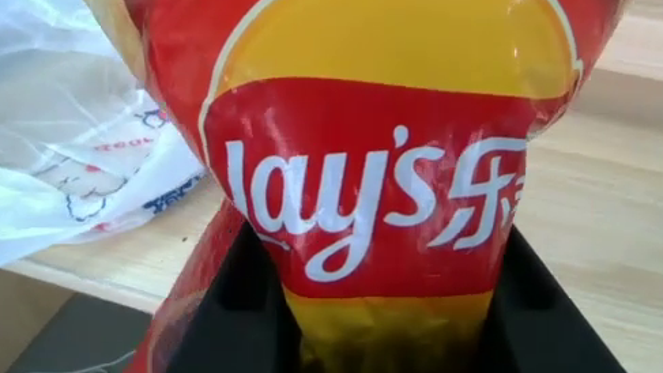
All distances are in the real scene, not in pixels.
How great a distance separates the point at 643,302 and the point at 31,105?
1.814ft

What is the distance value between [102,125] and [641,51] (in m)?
0.626

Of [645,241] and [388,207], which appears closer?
[388,207]

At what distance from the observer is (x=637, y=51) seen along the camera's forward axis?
21.73 inches

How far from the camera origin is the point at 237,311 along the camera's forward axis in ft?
0.266

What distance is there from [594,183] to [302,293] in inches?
16.25

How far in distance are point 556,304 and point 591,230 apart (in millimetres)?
333

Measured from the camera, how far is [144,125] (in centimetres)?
43.9

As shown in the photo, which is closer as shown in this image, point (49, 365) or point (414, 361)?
point (414, 361)

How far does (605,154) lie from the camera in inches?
17.21

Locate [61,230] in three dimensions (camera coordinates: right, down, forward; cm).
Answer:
(-18.1, 3.0, 30.2)

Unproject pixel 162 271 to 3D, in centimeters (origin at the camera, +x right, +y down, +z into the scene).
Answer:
(-12.1, 6.1, 32.0)

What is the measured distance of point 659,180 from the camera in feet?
1.361

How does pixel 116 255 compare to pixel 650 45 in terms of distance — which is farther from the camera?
pixel 650 45

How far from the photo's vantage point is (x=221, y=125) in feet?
0.226

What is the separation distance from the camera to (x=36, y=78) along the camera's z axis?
1.435 feet

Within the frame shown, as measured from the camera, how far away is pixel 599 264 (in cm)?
33.9
